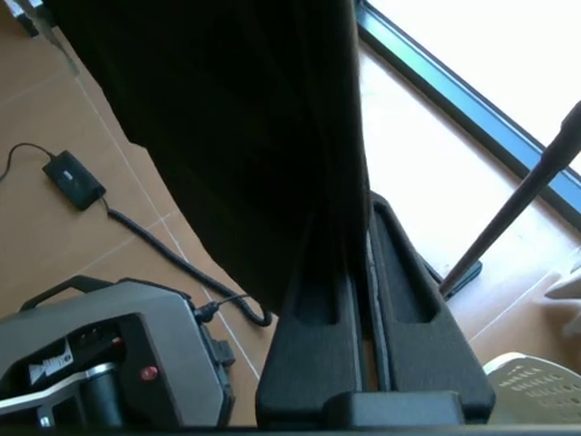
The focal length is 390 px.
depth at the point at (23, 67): 150.1 centimeters
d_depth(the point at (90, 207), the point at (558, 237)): 19.0 centimeters
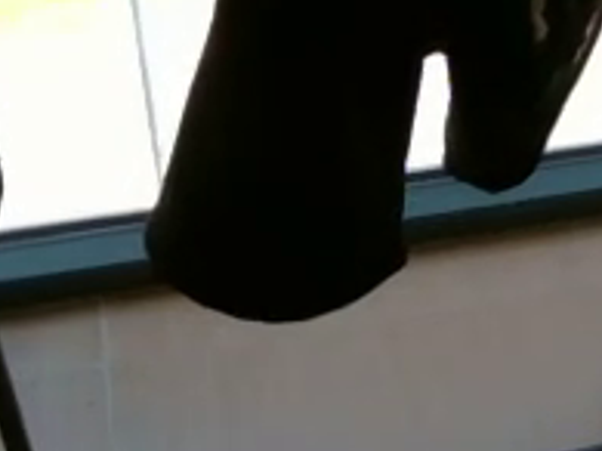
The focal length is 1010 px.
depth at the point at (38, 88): 136.8 centimeters
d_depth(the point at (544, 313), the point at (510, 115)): 72.7 centimeters
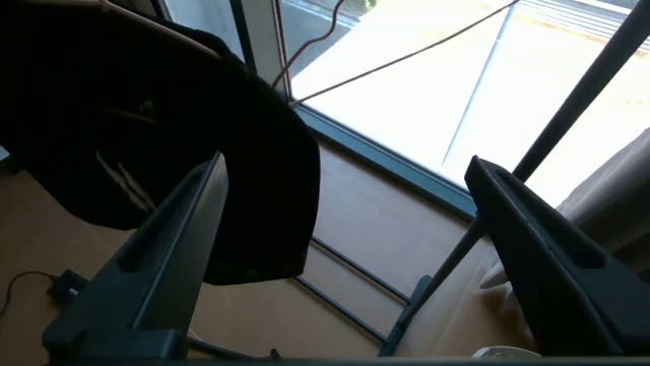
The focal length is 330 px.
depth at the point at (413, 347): 107.9 centimeters
